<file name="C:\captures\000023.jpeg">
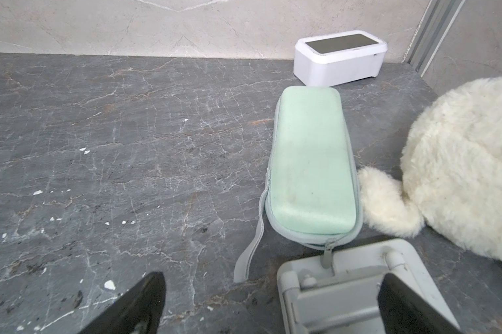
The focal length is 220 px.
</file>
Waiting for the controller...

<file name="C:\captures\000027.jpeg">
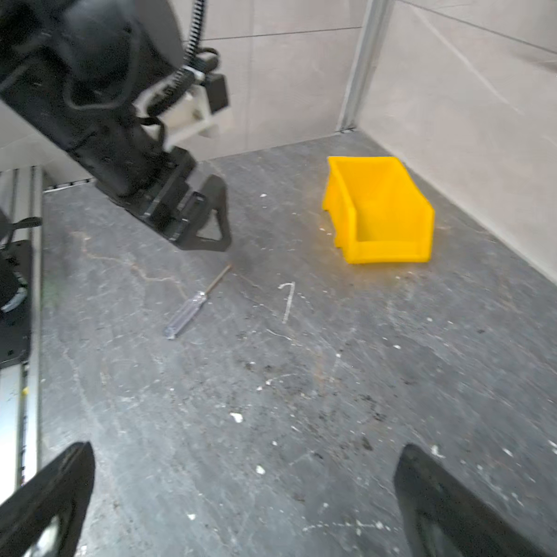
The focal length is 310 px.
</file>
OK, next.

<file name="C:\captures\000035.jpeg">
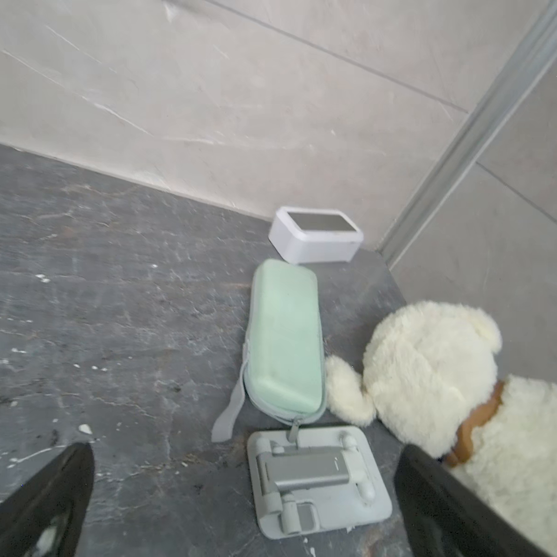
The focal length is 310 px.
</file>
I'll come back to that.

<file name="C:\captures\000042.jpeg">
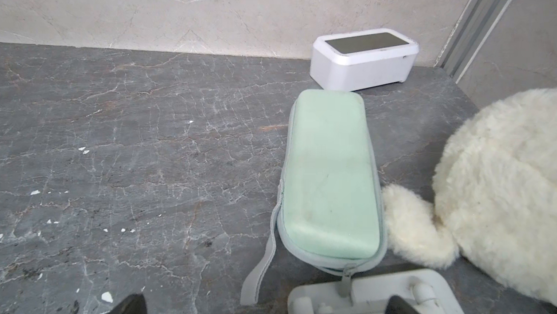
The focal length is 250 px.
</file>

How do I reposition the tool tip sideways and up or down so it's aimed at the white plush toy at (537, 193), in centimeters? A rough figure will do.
Right: 15 centimetres and up: 1 centimetre
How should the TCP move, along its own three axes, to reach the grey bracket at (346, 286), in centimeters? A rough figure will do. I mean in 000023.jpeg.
Right: 5 centimetres, down: 5 centimetres and forward: 3 centimetres
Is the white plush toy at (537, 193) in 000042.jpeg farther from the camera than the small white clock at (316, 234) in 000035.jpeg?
Nope
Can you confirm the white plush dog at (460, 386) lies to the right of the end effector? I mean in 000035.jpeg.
Yep
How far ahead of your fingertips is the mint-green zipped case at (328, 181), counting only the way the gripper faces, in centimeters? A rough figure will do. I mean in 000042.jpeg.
10 centimetres
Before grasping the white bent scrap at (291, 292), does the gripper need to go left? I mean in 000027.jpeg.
Nope
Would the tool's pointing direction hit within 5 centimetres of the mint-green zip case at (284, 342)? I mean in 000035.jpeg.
Nope
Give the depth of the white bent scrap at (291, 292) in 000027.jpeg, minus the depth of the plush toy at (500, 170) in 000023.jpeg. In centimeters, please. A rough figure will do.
30 centimetres
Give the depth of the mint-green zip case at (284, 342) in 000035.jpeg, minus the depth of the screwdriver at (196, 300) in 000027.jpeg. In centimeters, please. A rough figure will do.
-13 centimetres
